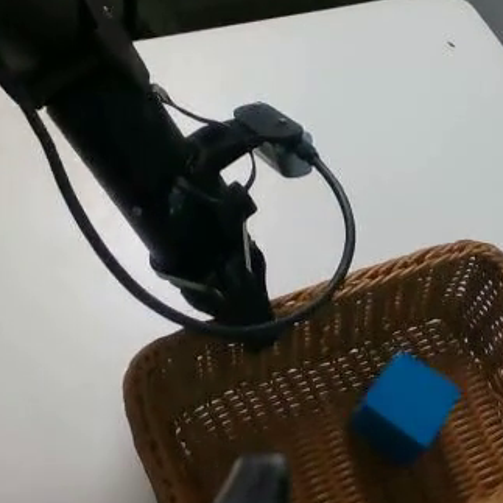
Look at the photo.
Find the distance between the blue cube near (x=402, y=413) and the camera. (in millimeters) Roughly 636 mm
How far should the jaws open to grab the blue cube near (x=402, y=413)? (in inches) Roughly 2.1 in
